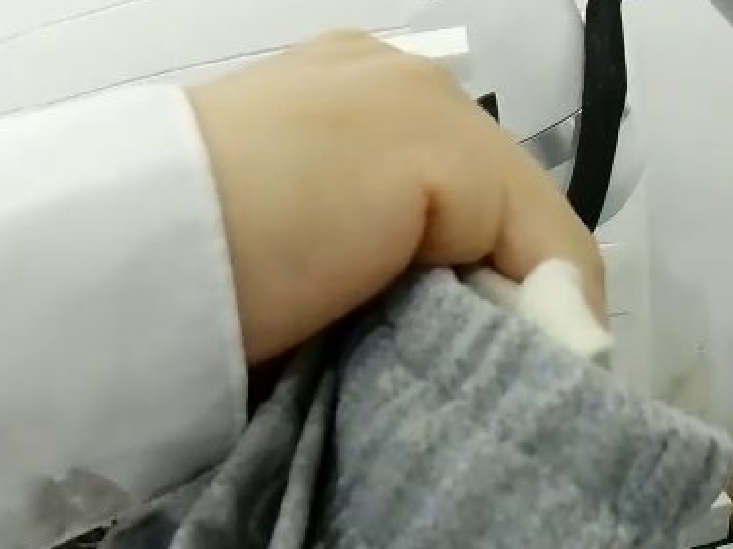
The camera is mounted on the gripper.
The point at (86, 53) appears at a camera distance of 1.58 meters.
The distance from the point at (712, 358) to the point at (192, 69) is 1.52 meters.
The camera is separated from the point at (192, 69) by 1.61 meters.
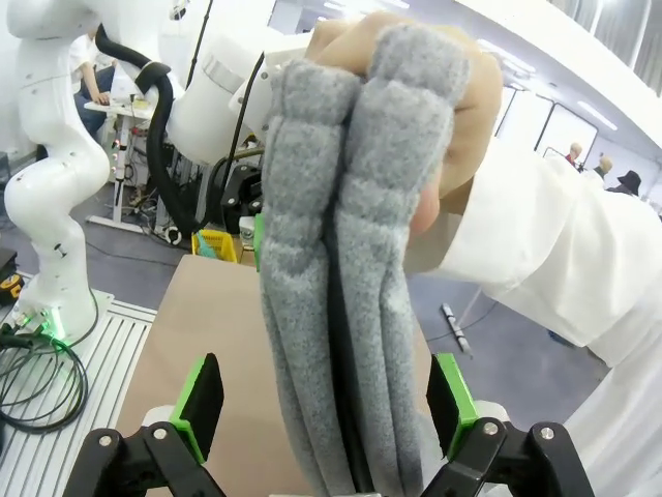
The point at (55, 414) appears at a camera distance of 0.51 meters.
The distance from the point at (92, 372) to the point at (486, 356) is 2.39 meters.
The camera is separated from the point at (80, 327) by 0.67 meters.
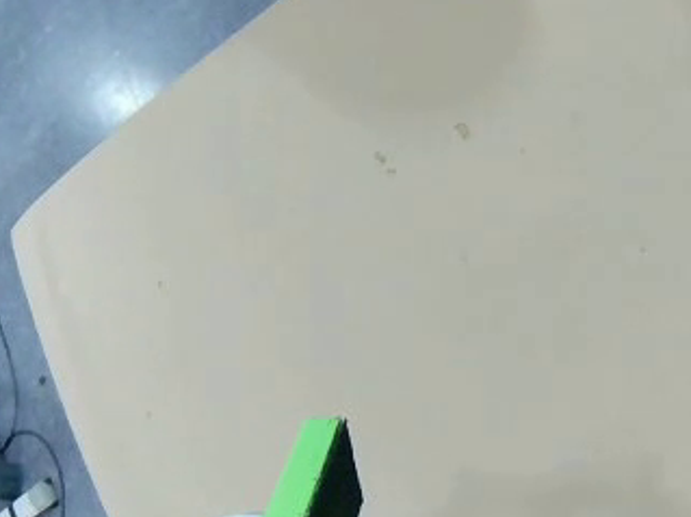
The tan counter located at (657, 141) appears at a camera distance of 0.43 meters.
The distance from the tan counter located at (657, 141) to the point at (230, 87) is 0.32 meters.
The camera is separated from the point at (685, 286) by 0.41 meters.
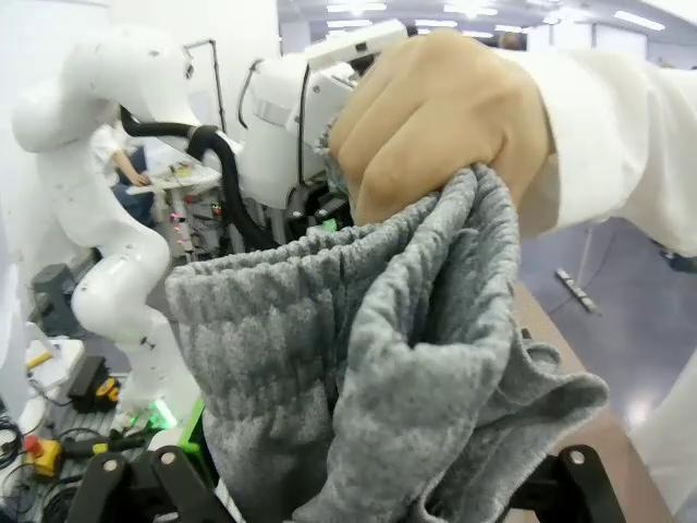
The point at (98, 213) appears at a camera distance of 0.61 meters.
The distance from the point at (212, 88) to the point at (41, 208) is 1.61 meters.
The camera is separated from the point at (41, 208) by 2.31 meters.
